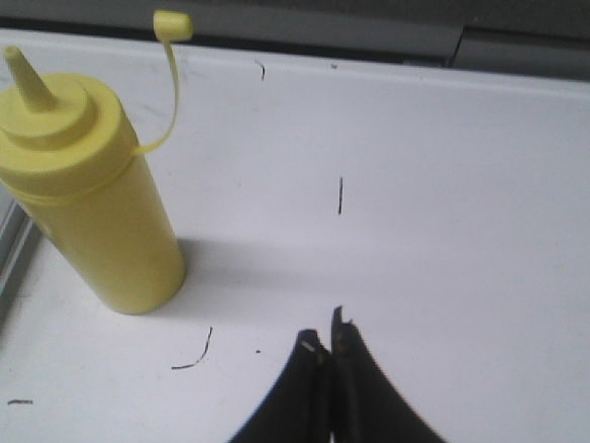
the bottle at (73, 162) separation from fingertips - 0.15 metres.
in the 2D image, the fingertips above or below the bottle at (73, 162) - Below.
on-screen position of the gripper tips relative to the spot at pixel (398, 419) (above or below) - Above.
